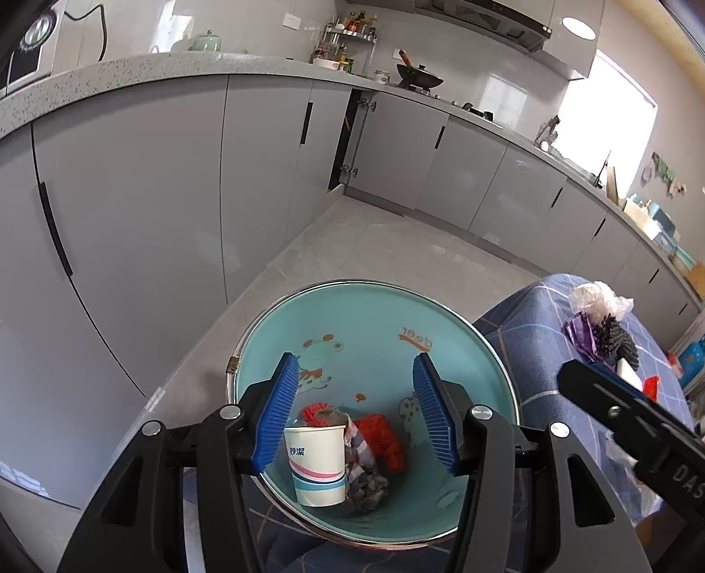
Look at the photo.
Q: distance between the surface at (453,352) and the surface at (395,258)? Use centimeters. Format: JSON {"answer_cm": 115.3}
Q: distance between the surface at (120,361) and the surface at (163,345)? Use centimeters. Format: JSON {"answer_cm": 14.8}
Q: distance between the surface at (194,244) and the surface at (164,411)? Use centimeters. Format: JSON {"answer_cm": 44.7}
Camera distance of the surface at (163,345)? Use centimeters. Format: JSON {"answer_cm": 55.2}
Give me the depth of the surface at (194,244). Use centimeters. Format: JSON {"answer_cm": 55.0}
